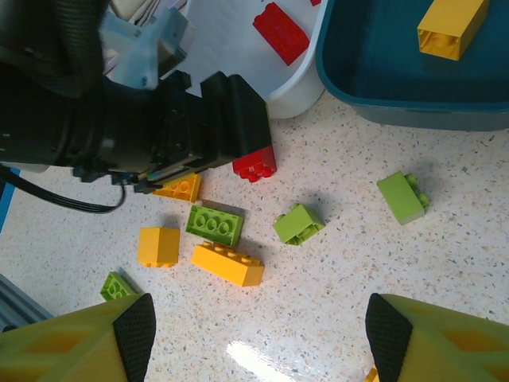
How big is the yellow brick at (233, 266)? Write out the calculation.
Physical span ≈ 6.9 cm
Endpoints: (194, 252), (261, 277)
Span in the image = √((261 - 194)² + (277 - 252)²) = 72 px
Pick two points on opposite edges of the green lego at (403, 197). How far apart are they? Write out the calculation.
Physical span ≈ 2.4 cm
Endpoints: (389, 205), (418, 189)
Span in the image = √((418 - 389)² + (205 - 189)²) = 33 px
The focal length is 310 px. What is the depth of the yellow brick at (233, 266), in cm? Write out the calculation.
Depth = focal length · physical span / span in the image = 310 · 6.9 / 72 = 29.7 cm
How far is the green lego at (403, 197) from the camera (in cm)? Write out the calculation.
Depth = focal length · physical span / span in the image = 310 · 2.4 / 33 = 22.5 cm
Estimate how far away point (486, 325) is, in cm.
6.8
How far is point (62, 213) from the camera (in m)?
0.49
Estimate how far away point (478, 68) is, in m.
0.23
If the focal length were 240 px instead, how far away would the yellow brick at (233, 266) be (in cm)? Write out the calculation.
Depth = focal length · physical span / span in the image = 240 · 6.9 / 72 = 23.0 cm
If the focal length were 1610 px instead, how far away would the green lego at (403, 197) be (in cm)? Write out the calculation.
Depth = focal length · physical span / span in the image = 1610 · 2.4 / 33 = 117.1 cm
